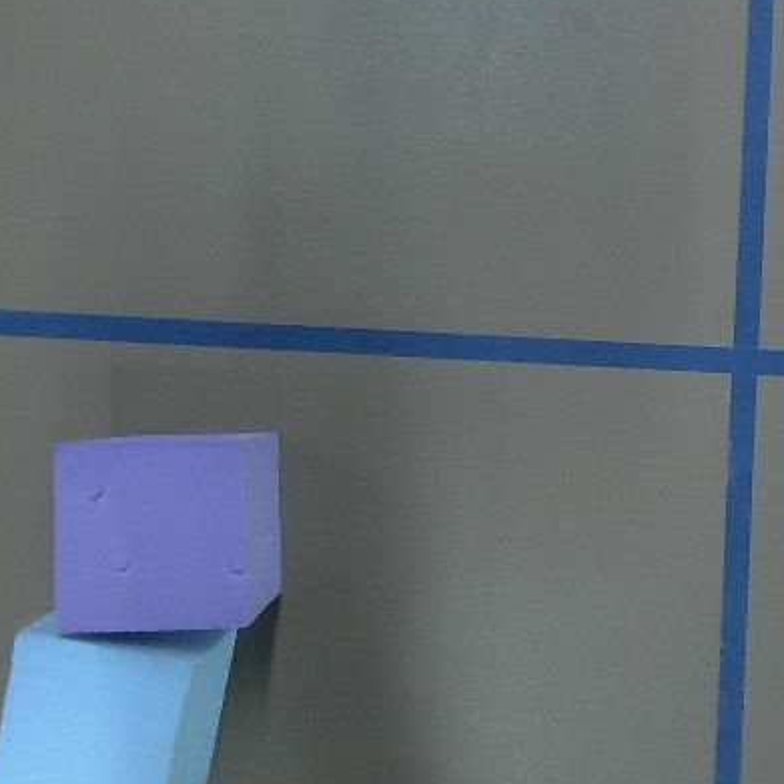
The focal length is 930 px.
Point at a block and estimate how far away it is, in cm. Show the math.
Position in the image: (167, 522)
Opposite edges: (164, 437), (169, 628)
Size in the image = √((169 - 164)² + (628 - 437)²) = 191 px
Physical size ≈ 6.0 cm
Depth = focal length · physical size / size in the image = 930 · 6.0 / 191 = 29.2 cm
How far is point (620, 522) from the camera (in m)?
0.359
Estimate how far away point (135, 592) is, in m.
0.295
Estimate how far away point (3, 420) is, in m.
0.357
